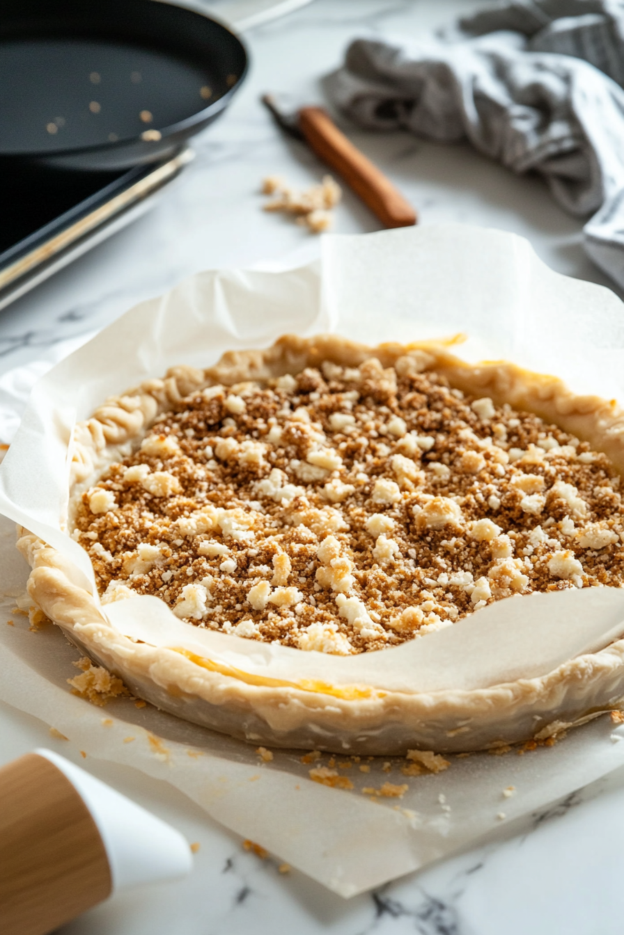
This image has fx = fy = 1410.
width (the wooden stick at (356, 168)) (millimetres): 18
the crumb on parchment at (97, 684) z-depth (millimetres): 535
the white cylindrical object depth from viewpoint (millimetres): 460
